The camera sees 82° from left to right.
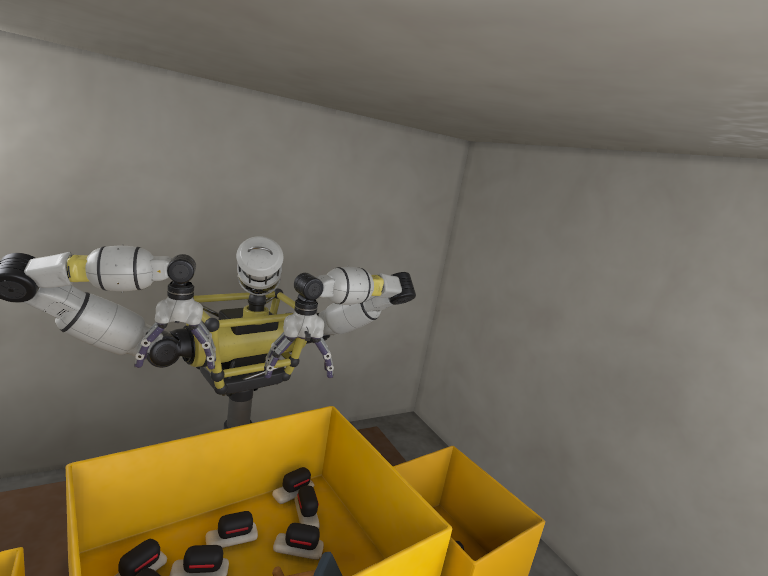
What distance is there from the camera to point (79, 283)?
2.41m

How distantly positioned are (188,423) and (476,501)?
84.46 inches

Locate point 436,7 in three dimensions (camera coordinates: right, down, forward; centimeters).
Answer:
(9.5, -51.0, 80.2)

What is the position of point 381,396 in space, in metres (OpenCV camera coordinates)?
(-0.021, 0.920, 3.740)

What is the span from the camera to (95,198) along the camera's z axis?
7.620ft

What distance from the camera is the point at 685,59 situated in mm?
844

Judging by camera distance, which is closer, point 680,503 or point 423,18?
point 423,18

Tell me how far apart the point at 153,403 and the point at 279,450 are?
5.251 ft

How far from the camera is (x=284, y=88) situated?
223.8 centimetres

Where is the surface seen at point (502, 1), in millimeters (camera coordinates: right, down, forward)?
(195, -472, 726)

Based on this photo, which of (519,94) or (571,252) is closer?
(519,94)

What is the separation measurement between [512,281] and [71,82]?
270.3 centimetres

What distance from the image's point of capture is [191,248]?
263.2 cm

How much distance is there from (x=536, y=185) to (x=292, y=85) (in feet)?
5.32

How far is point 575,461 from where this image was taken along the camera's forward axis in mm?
2567

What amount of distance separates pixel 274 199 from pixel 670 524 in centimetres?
275.5

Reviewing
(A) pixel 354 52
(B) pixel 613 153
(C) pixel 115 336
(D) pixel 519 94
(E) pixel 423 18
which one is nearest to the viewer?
(E) pixel 423 18

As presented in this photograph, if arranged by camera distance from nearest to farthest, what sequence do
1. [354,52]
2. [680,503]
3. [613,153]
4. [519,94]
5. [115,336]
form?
[354,52] → [519,94] → [115,336] → [680,503] → [613,153]

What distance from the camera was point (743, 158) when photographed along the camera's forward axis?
6.188ft

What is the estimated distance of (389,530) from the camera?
1452 millimetres

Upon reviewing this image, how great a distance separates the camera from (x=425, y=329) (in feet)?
12.29

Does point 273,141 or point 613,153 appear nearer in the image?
point 613,153

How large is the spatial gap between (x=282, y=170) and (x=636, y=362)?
228.1cm
